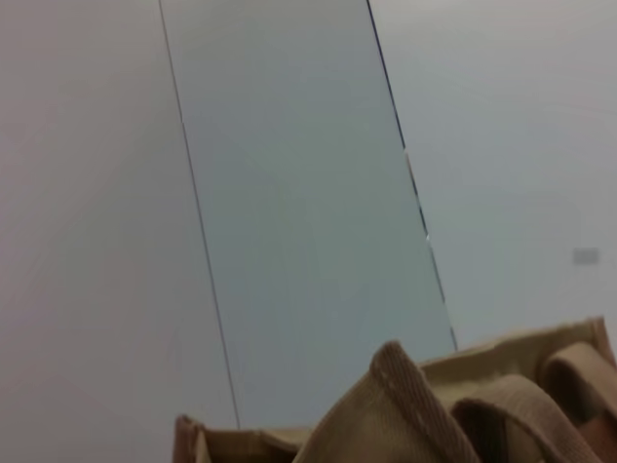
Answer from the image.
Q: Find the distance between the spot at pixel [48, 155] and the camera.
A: About 542 mm from the camera.
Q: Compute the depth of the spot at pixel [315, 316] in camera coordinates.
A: Estimated at 759 mm.
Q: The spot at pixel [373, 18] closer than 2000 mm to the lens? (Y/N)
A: Y
